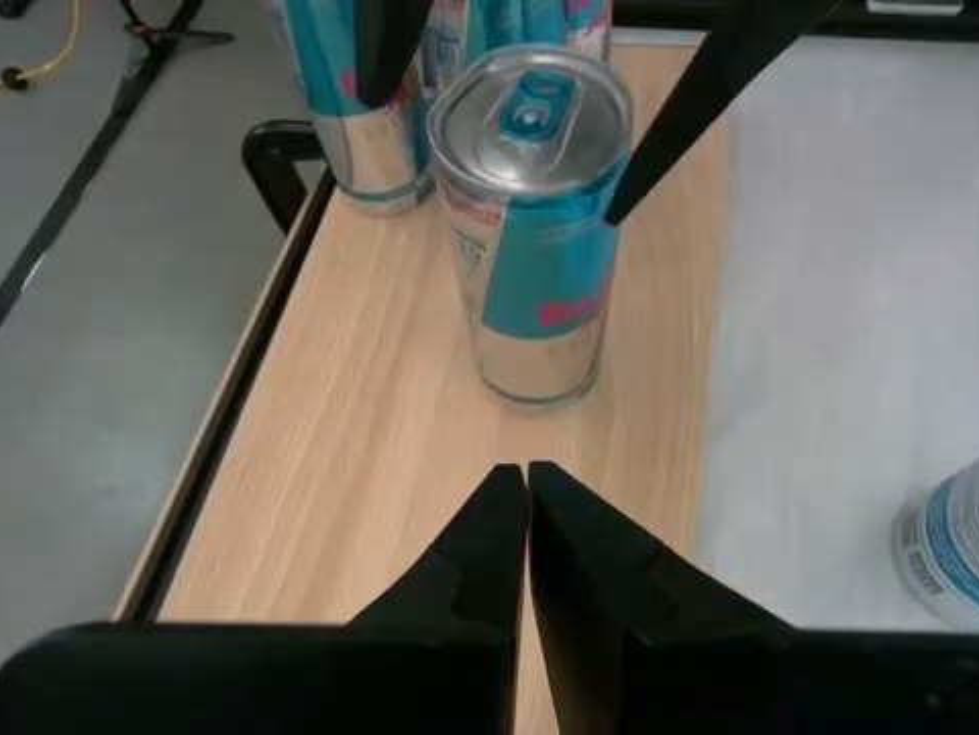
Am I right that the blue-silver Red Bull can near (x=529, y=123) is wider than 0.8 inches?
Answer:
Yes.
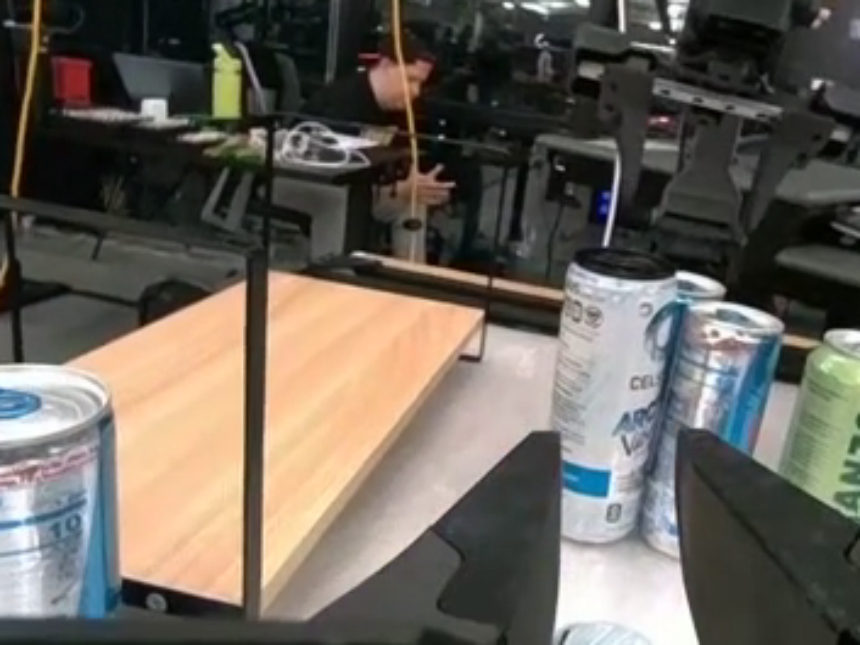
Am I right that the silver can near (x=622, y=307) is wider than 1 inch?
Answer:
Yes.
